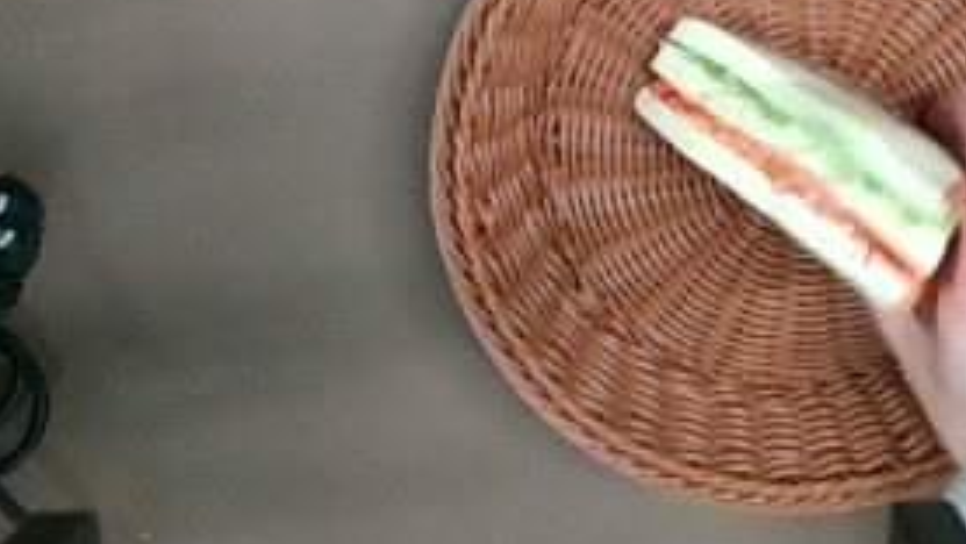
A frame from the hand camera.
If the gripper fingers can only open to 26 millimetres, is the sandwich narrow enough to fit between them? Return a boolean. False
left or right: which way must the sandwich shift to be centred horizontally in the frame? left
